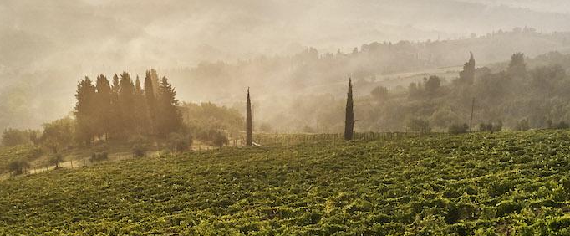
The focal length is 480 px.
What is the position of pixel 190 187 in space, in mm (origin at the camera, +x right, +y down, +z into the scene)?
(-12630, 9189, 63326)

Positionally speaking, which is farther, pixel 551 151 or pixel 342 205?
pixel 551 151

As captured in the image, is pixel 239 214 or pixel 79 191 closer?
pixel 239 214

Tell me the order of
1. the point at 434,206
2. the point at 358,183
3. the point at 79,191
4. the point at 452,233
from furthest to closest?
1. the point at 79,191
2. the point at 358,183
3. the point at 434,206
4. the point at 452,233

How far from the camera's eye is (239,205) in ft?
165

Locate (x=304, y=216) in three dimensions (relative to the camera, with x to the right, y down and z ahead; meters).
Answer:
(1.67, 8.65, 42.09)

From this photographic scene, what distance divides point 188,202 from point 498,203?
3253 centimetres

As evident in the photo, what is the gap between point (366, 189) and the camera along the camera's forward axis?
5044cm

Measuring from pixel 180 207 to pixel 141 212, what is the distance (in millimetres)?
4281

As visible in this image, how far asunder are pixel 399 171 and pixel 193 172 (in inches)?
1238

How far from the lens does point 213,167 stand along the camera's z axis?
75.3 metres

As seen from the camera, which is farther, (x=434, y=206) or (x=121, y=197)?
(x=121, y=197)

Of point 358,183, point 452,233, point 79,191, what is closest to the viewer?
point 452,233

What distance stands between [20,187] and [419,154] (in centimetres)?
6131

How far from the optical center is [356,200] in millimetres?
45735

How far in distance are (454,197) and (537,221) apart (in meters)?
12.3

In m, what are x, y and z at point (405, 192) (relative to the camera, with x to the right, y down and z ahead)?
(11.57, 7.26, 46.70)

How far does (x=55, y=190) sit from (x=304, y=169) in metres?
36.9

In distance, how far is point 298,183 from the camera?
58.3 metres

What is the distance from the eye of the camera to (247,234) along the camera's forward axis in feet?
131

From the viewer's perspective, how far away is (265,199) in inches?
2028

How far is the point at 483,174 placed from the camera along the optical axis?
50624 mm

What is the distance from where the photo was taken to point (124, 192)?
2522 inches
